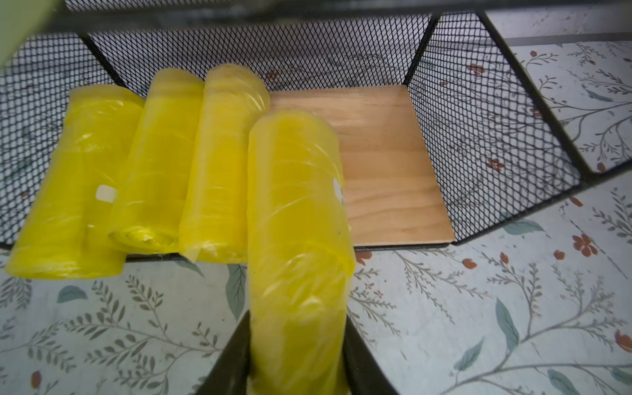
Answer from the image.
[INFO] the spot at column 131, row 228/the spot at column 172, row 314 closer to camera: the spot at column 131, row 228
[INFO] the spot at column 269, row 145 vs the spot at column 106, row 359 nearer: the spot at column 269, row 145
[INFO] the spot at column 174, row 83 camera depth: 0.171 meters
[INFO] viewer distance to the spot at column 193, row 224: 0.118 meters
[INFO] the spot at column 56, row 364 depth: 0.144 meters
